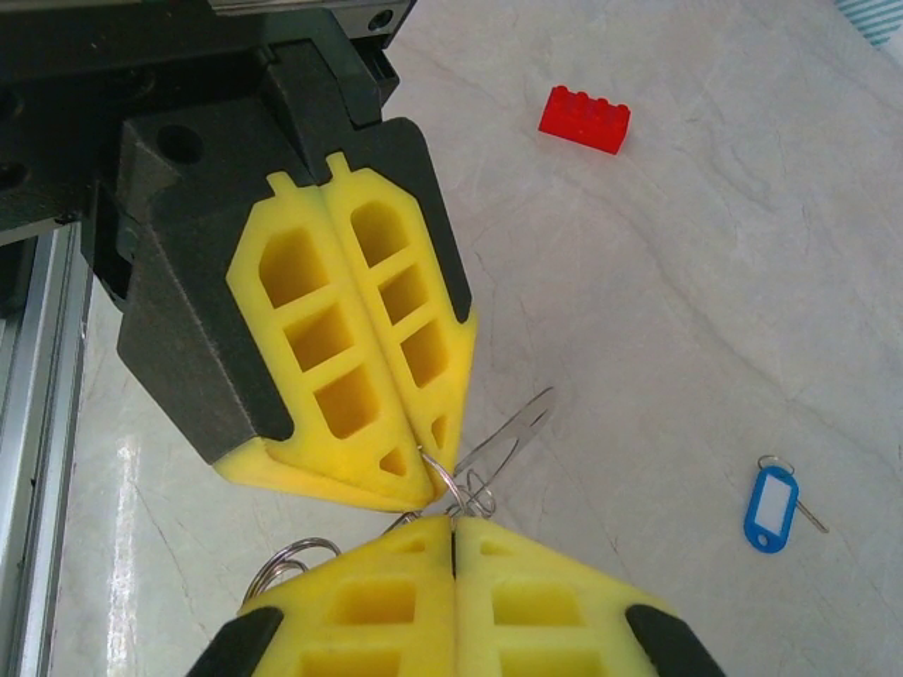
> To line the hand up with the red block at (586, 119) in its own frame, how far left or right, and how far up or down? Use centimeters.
10.3 cm right and 3.9 cm up
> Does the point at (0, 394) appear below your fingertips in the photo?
no
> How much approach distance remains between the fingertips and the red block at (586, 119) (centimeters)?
37.8 cm
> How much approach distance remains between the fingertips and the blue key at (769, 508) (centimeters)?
15.7 cm
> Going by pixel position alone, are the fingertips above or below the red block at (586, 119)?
below
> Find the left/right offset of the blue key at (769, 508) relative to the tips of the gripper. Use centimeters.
17.1 cm right
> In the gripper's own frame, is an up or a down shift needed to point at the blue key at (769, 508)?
down
